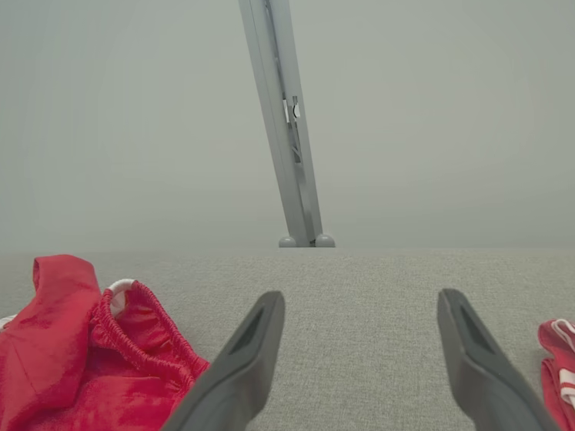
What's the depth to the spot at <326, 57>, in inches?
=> 25 inches
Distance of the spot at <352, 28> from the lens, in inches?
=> 23 inches
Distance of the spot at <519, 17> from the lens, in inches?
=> 20 inches
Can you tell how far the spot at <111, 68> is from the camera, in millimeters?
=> 751 millimeters
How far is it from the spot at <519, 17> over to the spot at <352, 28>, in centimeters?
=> 24 centimeters
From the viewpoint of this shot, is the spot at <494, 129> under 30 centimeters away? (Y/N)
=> N
